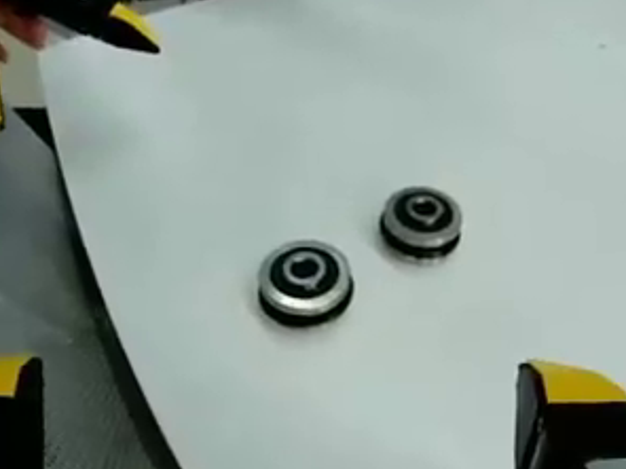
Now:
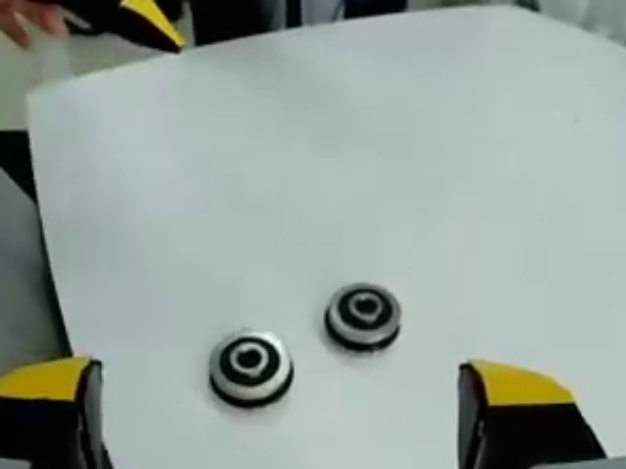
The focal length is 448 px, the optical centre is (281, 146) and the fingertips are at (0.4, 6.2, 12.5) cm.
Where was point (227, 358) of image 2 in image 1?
[279, 269]
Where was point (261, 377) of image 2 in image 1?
[317, 289]
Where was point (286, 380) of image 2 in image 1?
[346, 292]
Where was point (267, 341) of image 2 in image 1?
[323, 249]
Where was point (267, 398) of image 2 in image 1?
[324, 313]
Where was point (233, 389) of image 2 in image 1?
[287, 305]
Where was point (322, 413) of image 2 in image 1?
[382, 329]
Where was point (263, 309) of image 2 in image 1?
[310, 221]
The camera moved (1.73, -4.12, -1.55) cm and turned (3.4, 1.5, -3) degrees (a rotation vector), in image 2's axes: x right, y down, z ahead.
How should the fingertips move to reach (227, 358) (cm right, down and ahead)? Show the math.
Same point in image 1: (279, 269)
Lens distortion: too large to triangulate
Depth by eye ≈ 21.6 cm
Right of the camera ≈ -2.8 cm
Down from the camera ≈ 11.1 cm
From the fingertips = (right, down, depth) − fingertips = (-2.8, 11.1, 21.6) − (0.4, 6.2, 12.5) = (-3.2, 4.9, 9.1) cm
Would the fingertips close on that exact spot? no
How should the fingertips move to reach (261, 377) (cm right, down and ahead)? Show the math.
Same point in image 1: (317, 289)
Lens distortion: too large to triangulate
Depth by eye ≈ 20.5 cm
Right of the camera ≈ -1.0 cm
Down from the camera ≈ 11.7 cm
From the fingertips = (right, down, depth) − fingertips = (-1.0, 11.7, 20.5) − (0.4, 6.2, 12.5) = (-1.4, 5.5, 8.0) cm
Would the fingertips close on that exact spot? no
